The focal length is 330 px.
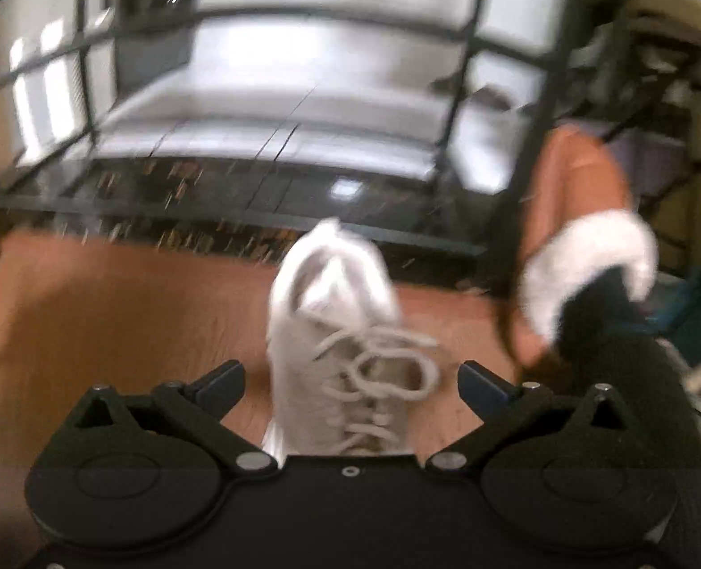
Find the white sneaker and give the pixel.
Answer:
(337,333)

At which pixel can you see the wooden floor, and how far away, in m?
(127, 315), 0.273 m

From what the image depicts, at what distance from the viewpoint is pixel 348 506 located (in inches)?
1.78

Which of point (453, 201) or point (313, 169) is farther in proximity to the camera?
point (313, 169)

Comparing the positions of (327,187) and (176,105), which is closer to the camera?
(327,187)

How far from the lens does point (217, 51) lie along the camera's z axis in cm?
125.5

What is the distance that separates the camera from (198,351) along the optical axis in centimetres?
26.1

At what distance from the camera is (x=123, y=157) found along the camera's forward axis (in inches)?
20.04

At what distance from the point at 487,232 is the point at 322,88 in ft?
3.059

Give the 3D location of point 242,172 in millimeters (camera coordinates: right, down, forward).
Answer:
(-169, -175, 484)

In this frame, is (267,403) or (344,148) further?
(344,148)

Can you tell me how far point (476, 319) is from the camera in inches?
12.79

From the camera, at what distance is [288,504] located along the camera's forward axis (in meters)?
0.045

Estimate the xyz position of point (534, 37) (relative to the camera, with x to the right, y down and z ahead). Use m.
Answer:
(0.859, -1.162, 1.057)

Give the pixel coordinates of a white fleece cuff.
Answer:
[587,266]

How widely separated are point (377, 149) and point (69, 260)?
0.555 m

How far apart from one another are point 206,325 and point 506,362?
285 mm

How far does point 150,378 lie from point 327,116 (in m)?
0.705

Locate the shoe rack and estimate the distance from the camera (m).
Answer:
[243, 217], 0.315 m

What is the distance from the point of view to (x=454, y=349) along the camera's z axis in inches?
11.65

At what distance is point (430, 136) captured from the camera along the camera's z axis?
0.728 meters
